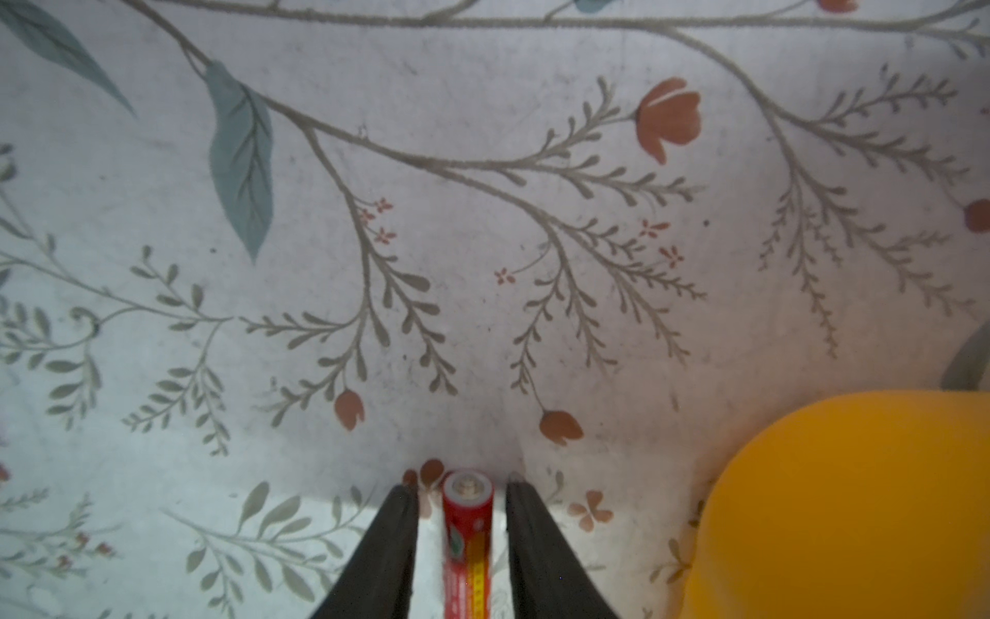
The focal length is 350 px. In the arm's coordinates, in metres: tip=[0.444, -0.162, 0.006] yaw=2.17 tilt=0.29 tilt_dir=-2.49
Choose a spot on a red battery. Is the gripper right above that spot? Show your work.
Red battery: pixel (469, 491)
Spot straight below the gripper: (472, 502)
Offset right in the picture: about -0.001 m
Offset up in the picture: about 0.006 m
Picture right, in the arm's axes = (cos(yaw), sin(yaw)) = (cos(2.17), sin(2.17)) = (-0.564, 0.826)
Picture up, in the arm's axes = (-sin(yaw), cos(yaw)) = (-0.826, -0.564)
Move = offset right * picture right + offset up * picture up = -0.001 * (-0.564, 0.826) + 0.006 * (-0.826, -0.564) = (-0.004, -0.004) m
Goal = tip + move = (0.444, -0.162) + (-0.004, -0.004) = (0.440, -0.166) m
Distance to move = sqrt((-0.004)^2 + (-0.004)^2) = 0.006 m
Lined up (within 0.02 m)? 0.006 < 0.02, so yes
